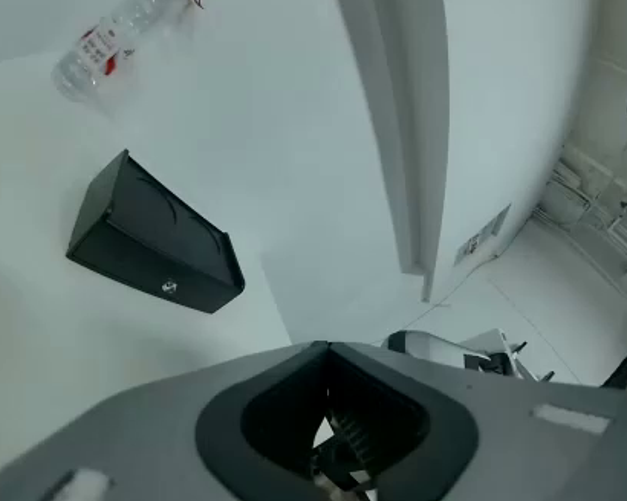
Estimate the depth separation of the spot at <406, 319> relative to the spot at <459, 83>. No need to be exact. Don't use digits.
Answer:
Sixty inches.
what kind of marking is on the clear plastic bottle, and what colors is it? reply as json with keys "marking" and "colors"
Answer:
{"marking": "printed label", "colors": ["red", "white"]}
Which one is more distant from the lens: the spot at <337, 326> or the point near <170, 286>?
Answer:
The spot at <337, 326>.
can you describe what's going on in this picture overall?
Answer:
a wrist camera looks past a gray and black gripper at a pale surface with a dark box-shaped object and a clear plastic bottle on it. off to the right there's a white wall area, a light floor and some white and black equipment. the view is tilted and a bit blurry.
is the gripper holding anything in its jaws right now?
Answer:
no, nothing's gripped
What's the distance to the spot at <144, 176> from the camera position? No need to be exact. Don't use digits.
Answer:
Eleven inches.
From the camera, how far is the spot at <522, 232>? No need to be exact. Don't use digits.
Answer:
Seventy-five inches.
